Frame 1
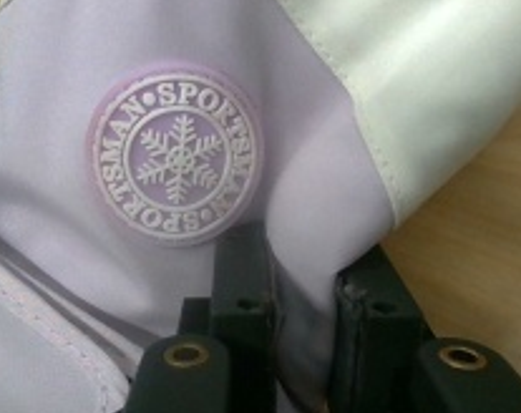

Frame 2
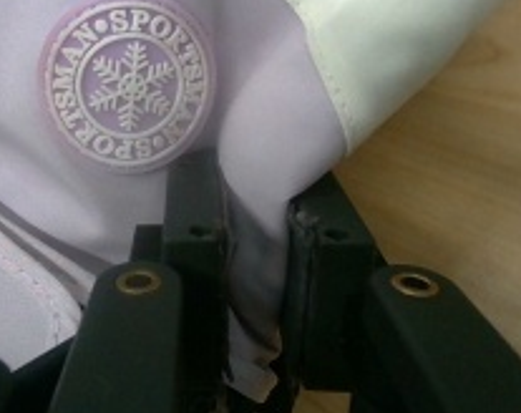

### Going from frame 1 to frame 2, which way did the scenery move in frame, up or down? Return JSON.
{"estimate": "up"}

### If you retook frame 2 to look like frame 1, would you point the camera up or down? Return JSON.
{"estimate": "up"}

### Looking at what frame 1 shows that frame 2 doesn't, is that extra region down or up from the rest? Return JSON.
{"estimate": "up"}

